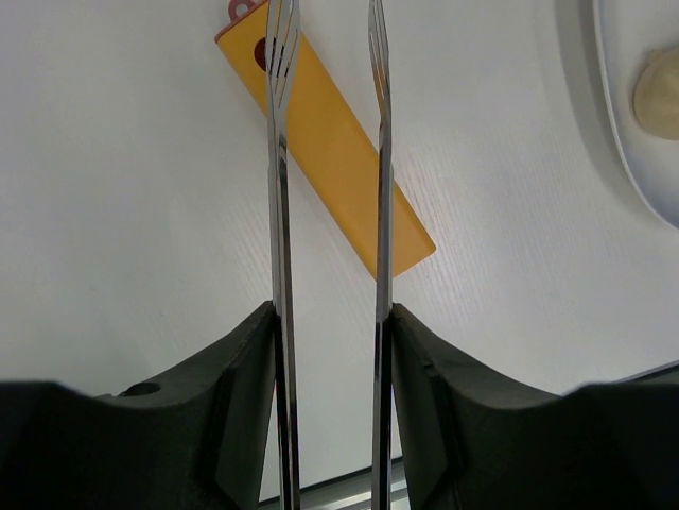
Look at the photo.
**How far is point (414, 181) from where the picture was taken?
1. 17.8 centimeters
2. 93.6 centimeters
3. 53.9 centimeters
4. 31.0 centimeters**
4

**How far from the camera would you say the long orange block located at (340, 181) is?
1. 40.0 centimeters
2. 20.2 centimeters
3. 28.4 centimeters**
3

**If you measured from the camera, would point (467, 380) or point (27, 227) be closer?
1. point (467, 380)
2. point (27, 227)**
1

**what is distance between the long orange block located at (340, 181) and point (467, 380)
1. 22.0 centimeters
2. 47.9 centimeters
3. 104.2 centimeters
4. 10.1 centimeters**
1

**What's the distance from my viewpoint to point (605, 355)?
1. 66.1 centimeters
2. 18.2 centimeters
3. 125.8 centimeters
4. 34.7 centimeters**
4

